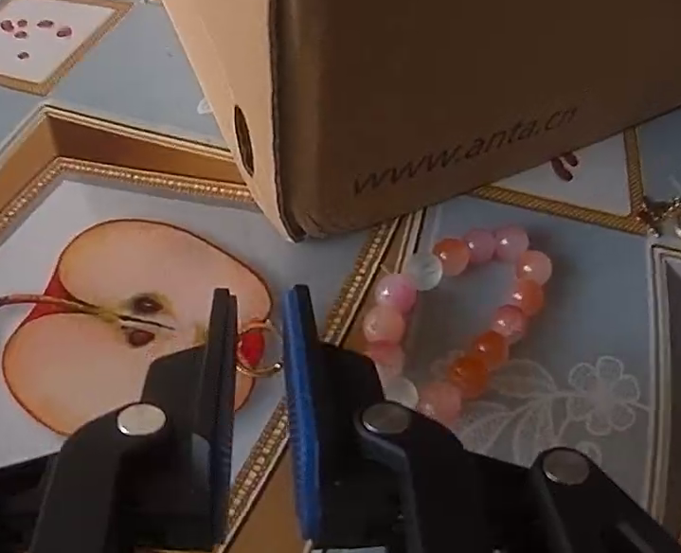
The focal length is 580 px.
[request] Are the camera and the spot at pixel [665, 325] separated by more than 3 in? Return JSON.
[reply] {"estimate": true}
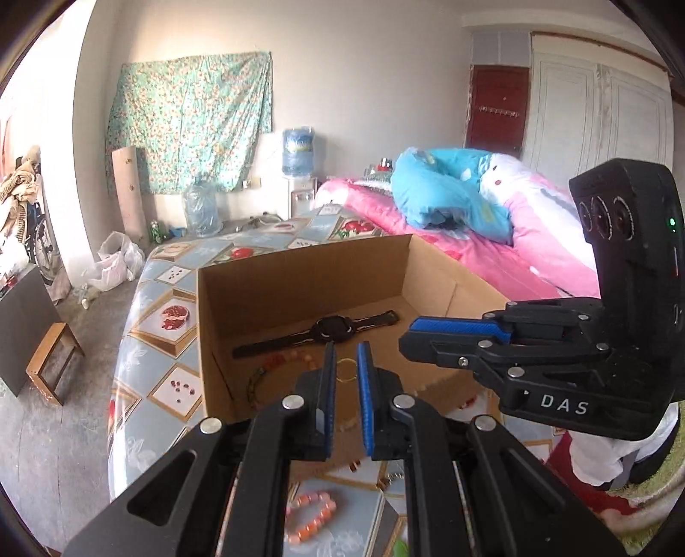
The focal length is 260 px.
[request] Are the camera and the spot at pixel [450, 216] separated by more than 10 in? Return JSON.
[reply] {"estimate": true}
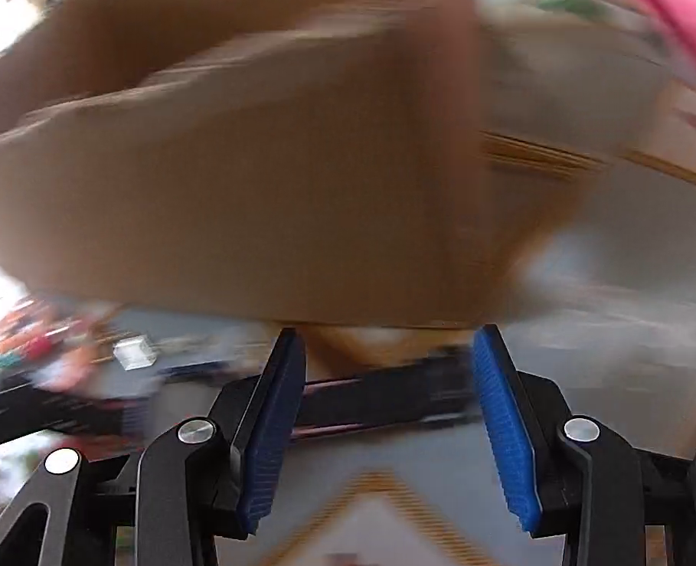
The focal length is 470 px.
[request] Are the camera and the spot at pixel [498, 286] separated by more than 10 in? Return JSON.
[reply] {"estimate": false}
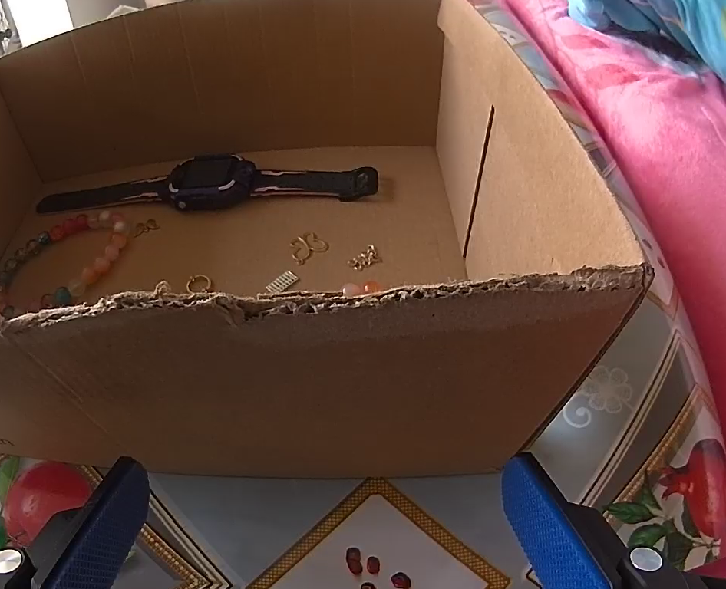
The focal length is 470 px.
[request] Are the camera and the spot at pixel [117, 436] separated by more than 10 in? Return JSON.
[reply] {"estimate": false}
